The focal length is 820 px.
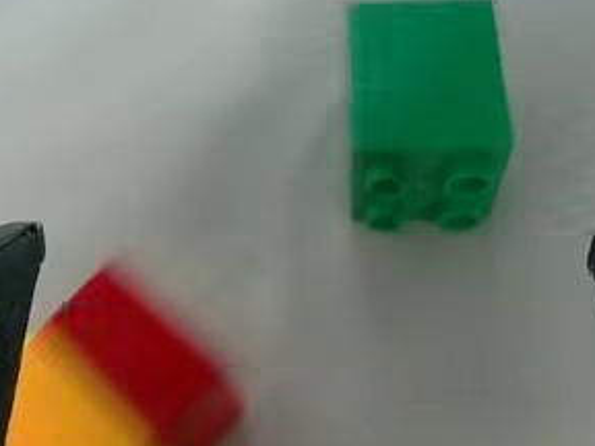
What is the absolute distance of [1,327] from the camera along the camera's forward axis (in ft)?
0.280

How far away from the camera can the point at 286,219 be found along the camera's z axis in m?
0.195

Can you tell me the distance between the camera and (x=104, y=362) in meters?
0.145

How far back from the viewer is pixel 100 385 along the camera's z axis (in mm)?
142

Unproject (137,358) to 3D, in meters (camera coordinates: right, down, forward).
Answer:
(-0.029, 0.024, 0.145)

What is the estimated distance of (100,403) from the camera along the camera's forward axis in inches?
5.52

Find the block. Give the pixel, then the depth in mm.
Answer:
(426, 106), 169 mm

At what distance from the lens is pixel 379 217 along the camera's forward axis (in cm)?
18.7

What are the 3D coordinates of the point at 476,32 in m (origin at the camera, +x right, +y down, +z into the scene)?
(0.038, -0.041, 0.177)

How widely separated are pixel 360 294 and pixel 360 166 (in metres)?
0.030

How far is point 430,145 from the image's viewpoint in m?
0.164

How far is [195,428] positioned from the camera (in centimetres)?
15.0
